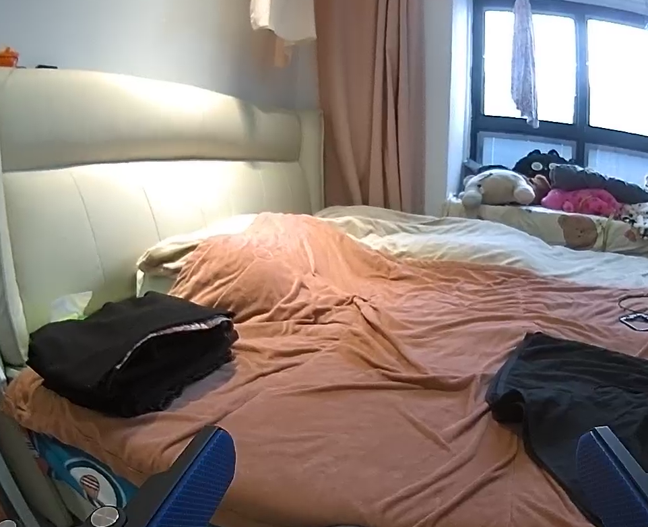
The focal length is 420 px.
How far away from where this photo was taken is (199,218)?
4.154 ft

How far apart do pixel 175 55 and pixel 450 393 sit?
142.0cm

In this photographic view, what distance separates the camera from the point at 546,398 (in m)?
0.460

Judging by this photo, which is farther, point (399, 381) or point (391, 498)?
point (399, 381)

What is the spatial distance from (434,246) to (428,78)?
0.986 meters

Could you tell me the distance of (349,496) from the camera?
15.40 inches

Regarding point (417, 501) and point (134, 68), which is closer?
point (417, 501)

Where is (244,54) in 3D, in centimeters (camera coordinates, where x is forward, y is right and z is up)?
(167.1, -38.6, 93.1)

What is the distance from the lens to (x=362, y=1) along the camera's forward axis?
1794 mm

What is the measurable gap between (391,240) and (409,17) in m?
1.171

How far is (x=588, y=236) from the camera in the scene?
165.9cm

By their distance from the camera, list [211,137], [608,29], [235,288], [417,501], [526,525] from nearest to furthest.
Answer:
[526,525] < [417,501] < [235,288] < [211,137] < [608,29]

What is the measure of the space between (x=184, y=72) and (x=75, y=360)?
1231 mm

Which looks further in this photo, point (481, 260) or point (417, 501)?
point (481, 260)

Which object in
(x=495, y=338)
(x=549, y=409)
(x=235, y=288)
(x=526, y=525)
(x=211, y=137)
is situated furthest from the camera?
(x=211, y=137)

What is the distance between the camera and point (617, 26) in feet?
6.405

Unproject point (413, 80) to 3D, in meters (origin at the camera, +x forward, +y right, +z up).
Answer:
(1.822, 0.393, 0.888)

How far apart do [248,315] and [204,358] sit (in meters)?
0.245

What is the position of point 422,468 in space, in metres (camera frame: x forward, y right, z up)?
(0.416, 0.106, -0.231)

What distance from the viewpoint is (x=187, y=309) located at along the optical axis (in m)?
0.652

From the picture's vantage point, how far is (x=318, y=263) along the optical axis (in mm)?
1156

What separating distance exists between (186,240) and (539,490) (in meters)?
0.925

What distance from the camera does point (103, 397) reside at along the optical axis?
483mm
